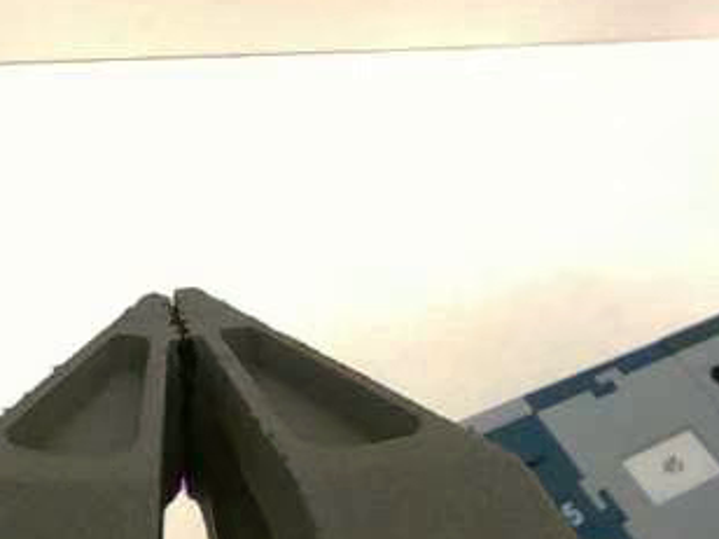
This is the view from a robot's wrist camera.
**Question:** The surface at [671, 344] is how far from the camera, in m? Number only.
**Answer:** 0.589

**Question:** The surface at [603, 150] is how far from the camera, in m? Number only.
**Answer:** 0.817

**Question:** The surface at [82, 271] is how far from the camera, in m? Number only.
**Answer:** 0.607

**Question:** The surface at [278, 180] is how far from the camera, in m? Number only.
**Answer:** 0.701

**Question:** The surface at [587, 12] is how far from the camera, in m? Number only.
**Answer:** 0.867

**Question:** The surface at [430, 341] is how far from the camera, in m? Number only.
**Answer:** 0.655

